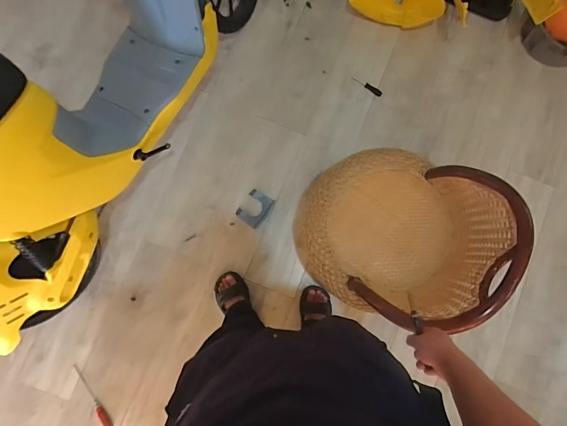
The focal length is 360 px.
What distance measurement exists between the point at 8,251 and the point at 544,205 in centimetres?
178.1

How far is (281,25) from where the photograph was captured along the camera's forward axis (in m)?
1.406

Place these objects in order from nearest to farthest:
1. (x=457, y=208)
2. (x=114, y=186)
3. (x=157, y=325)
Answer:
(x=457, y=208)
(x=114, y=186)
(x=157, y=325)

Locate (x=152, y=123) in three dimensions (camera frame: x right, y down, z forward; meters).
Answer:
(-0.393, -0.271, 1.115)

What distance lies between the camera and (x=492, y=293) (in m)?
0.773

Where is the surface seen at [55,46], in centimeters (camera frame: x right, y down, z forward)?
(-87.7, -64.5, 146.2)

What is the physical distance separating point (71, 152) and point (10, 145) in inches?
5.84

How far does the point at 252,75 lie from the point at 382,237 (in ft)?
2.696

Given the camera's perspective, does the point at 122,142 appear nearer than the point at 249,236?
Yes

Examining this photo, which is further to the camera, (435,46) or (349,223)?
(435,46)

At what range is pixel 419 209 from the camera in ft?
3.306

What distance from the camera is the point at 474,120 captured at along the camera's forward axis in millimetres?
1341

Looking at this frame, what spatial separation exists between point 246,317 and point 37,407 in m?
0.793

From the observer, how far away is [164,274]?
1343 mm

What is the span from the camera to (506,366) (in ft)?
4.562

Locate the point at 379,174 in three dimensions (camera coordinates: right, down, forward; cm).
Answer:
(28.5, -11.4, 103.4)

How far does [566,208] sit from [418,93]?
0.737 meters

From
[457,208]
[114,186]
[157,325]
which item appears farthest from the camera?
[157,325]

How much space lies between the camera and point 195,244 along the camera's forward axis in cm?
135.6

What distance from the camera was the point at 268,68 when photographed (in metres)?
1.392

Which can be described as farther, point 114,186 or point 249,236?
point 249,236

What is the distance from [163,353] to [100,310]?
0.908 ft

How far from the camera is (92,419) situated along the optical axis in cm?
126.9
